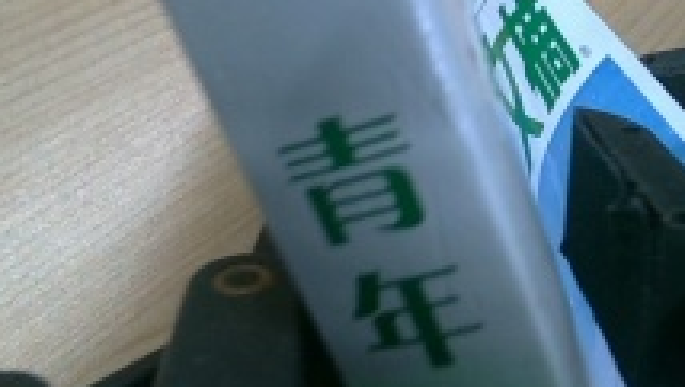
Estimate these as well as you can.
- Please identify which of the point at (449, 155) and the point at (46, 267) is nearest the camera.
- the point at (449, 155)
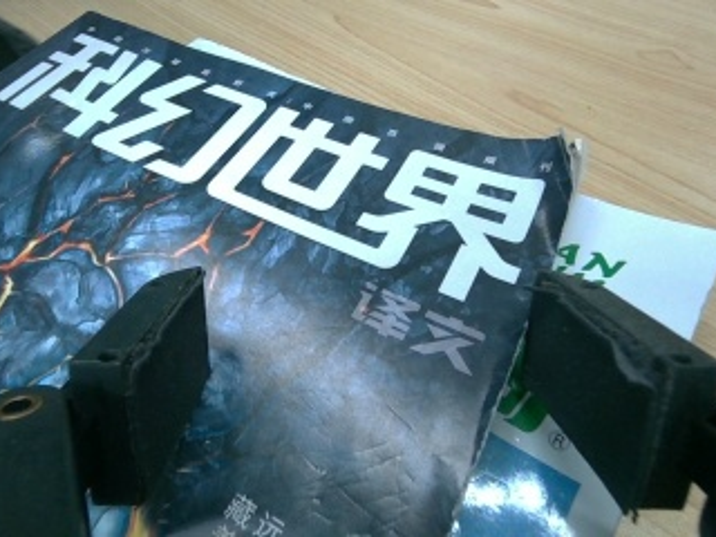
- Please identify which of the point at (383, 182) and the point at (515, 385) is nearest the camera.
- the point at (515, 385)
